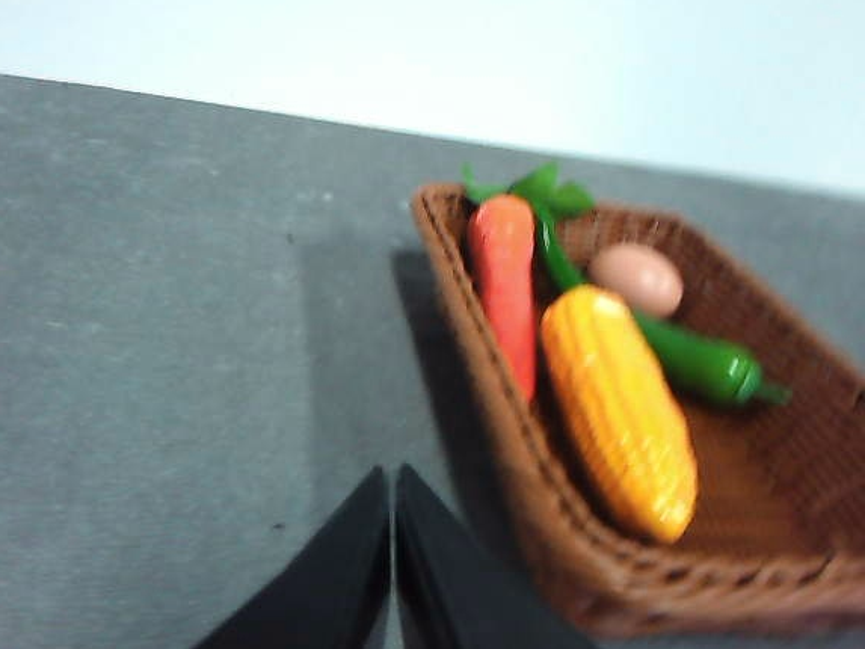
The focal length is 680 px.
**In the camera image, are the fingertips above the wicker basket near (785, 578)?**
Yes

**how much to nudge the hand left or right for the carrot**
Right: 0.060 m

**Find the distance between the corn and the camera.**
~0.278 m

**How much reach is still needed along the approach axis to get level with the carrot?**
~0.281 m

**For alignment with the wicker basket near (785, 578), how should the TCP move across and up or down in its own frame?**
Right: 0.117 m, down: 0.075 m

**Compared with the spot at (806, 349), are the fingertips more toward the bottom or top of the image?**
Bottom

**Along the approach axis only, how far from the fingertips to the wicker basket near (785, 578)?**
~0.062 m

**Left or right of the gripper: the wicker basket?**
Right

